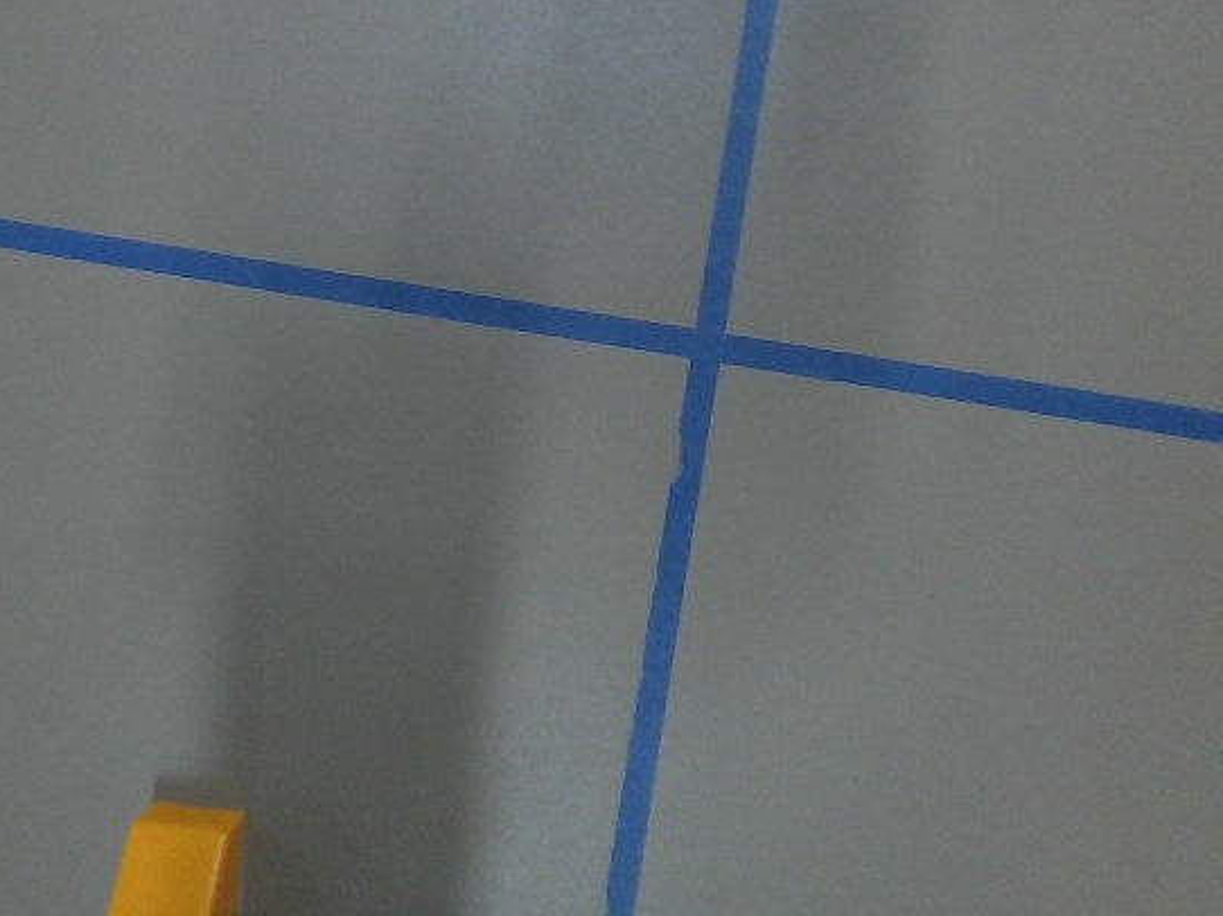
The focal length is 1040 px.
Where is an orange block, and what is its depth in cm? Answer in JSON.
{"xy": [181, 853], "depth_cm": 31.9}
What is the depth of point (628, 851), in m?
0.340
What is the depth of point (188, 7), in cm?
36.1
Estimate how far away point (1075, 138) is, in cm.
34.3
